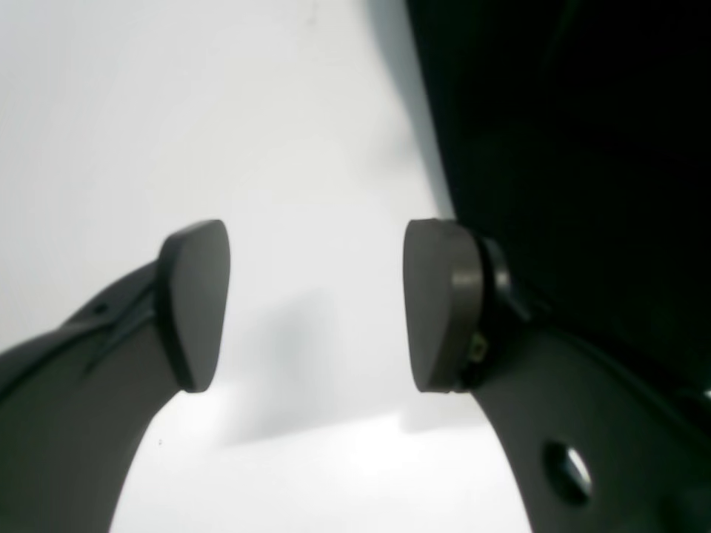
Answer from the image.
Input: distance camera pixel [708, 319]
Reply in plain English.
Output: Pixel [708, 319] sits 164 mm from the camera.
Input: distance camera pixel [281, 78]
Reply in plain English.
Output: Pixel [281, 78] sits 196 mm from the camera.
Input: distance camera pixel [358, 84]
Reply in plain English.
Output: Pixel [358, 84] sits 189 mm from the camera.
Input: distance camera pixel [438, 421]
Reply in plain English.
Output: Pixel [438, 421] sits 182 mm from the camera.
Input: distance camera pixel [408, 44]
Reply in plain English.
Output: Pixel [408, 44] sits 186 mm from the camera.
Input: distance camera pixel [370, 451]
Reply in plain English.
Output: Pixel [370, 451] sits 186 mm from the camera.
